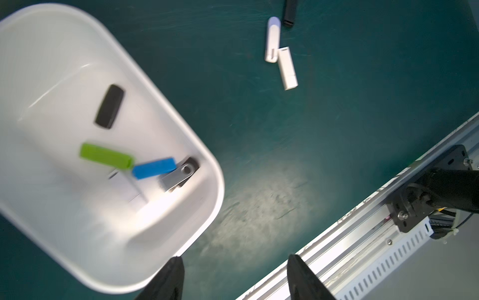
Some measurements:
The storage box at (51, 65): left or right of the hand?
left
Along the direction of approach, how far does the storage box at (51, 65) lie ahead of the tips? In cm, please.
12.7
